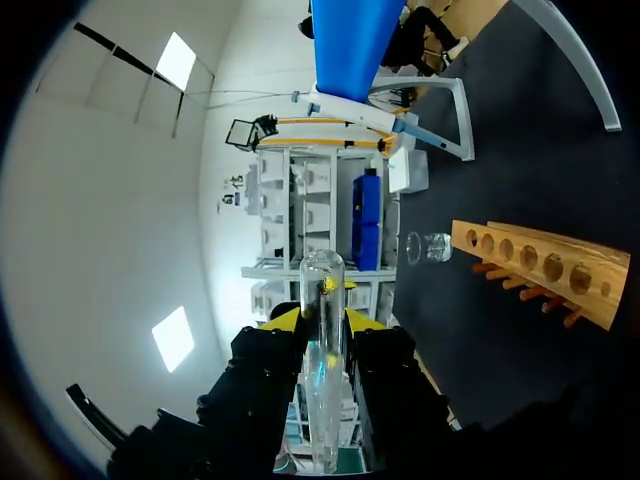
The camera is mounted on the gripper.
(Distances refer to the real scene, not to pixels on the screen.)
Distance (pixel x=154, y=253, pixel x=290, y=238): 1.42 m
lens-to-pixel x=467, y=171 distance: 0.30 m
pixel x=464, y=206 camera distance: 0.32 m
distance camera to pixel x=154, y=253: 1.56 m
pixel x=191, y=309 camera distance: 2.14 m
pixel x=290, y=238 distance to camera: 2.06 m
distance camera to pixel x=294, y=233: 2.23 m
